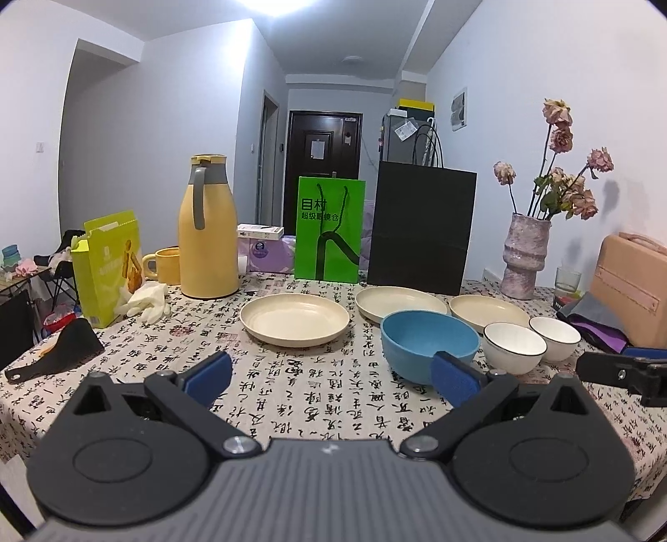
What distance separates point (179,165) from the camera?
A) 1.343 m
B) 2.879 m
B)

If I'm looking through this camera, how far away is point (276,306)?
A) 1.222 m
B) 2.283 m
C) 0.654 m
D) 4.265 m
C)

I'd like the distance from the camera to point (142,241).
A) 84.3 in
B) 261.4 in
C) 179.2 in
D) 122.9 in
D)

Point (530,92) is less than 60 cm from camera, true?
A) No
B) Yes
A)

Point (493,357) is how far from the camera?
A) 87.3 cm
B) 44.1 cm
B)

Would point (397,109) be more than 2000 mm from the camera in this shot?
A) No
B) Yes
B)

